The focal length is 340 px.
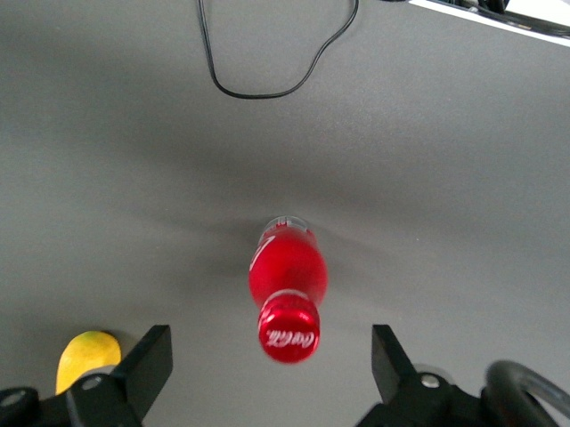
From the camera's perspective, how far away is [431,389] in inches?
3.60

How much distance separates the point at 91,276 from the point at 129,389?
0.839 ft

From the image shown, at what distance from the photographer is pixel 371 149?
0.31m

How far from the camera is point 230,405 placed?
1.125 feet

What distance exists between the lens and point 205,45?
0.973ft

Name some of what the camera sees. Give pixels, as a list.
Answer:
- bottle (288, 286)
- black cable (261, 96)

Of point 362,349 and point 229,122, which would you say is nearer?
point 229,122

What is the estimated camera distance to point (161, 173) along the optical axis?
1.018 feet

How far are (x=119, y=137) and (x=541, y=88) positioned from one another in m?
0.38

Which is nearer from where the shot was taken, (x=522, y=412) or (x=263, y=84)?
(x=522, y=412)

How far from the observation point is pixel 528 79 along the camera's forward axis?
0.31m

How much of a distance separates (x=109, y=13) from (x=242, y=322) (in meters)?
0.30

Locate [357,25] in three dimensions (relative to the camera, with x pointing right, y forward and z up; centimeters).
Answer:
(6.0, 29.7, 16.5)

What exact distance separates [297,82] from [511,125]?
0.20m

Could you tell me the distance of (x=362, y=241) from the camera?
1.060ft

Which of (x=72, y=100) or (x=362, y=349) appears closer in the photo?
(x=72, y=100)

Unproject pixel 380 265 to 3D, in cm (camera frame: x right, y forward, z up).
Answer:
(8.7, 32.7, -4.9)

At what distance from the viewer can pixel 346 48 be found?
29.9 cm
